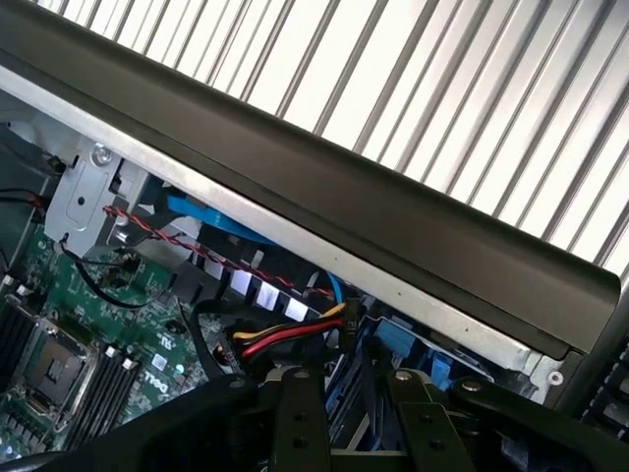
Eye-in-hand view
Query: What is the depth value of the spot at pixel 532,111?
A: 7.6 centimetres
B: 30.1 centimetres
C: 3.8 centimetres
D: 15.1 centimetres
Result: B: 30.1 centimetres
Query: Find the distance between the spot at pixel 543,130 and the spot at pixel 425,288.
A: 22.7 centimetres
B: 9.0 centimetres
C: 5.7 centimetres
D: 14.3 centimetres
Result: A: 22.7 centimetres
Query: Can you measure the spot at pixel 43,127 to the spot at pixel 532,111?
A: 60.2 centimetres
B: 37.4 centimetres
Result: B: 37.4 centimetres
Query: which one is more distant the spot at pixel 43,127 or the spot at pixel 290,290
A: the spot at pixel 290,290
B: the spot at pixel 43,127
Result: B: the spot at pixel 43,127
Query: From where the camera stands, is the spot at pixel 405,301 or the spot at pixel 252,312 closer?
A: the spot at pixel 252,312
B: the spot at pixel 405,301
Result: B: the spot at pixel 405,301
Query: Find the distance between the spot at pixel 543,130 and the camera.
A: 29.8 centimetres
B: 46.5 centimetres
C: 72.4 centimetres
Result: A: 29.8 centimetres
